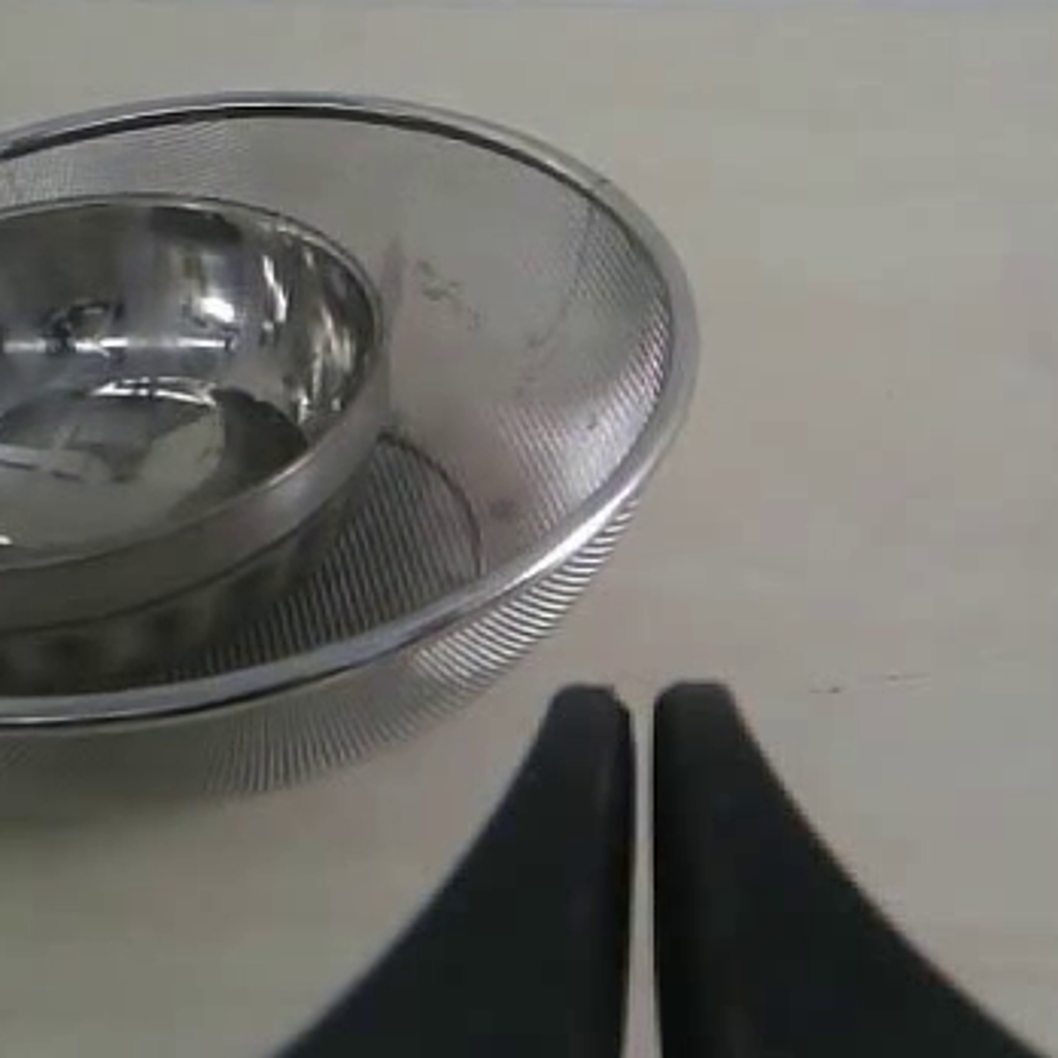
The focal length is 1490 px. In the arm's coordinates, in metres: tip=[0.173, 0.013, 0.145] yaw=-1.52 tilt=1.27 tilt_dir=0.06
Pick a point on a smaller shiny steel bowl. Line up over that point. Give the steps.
Smaller shiny steel bowl: at (59, 433)
Going straight down, the gripper lands: below the picture
Error right in the picture ~ -0.129 m
Error up in the picture ~ 0.176 m
Picture right, in the arm's axes = (cos(yaw), sin(yaw)) = (cos(-1.52), sin(-1.52)) = (0.051, -0.999)
Picture up, in the arm's axes = (-sin(yaw), cos(yaw)) = (0.999, 0.051)
Move = error right * picture right + error up * picture up = -0.129 * (0.051, -0.999) + 0.176 * (0.999, 0.051) = (0.169, 0.138) m
Goal = tip + move = (0.173, 0.013) + (0.169, 0.138) = (0.342, 0.151) m
Length of the move = sqrt(0.169**2 + 0.138**2) = 0.218 m
Lined up already (within 0.02 m)? 0.218 >= 0.02, so no
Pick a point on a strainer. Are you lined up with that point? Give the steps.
Strainer: at (536, 299)
Going straight down, the gripper lands: below the picture
Error right in the picture ~ -0.029 m
Error up in the picture ~ 0.222 m
Picture right, in the arm's axes = (cos(yaw), sin(yaw)) = (cos(-1.52), sin(-1.52)) = (0.051, -0.999)
Picture up, in the arm's axes = (-sin(yaw), cos(yaw)) = (0.999, 0.051)
Move = error right * picture right + error up * picture up = -0.029 * (0.051, -0.999) + 0.222 * (0.999, 0.051) = (0.220, 0.040) m
Goal = tip + move = (0.173, 0.013) + (0.220, 0.040) = (0.393, 0.053) m
Length of the move = sqrt(0.220**2 + 0.040**2) = 0.224 m
Lined up (within 0.02 m)? 0.224 >= 0.02, so no
